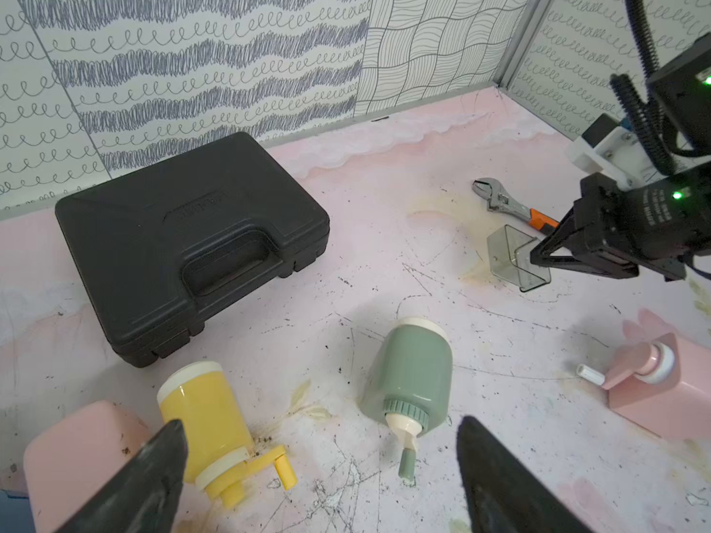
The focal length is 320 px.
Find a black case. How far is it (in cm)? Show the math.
Pixel: (182, 234)
Opposite edges: (86, 289), (310, 196)
Span in the image = √((310 − 86)² + (289 − 196)²) = 243 px
True span ≈ 22.5 cm
Depth = focal length × true span ÷ span in the image = 320 × 22.5 ÷ 243 = 29.6 cm
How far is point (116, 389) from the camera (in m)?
0.294
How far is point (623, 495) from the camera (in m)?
0.276
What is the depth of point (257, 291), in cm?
36.1
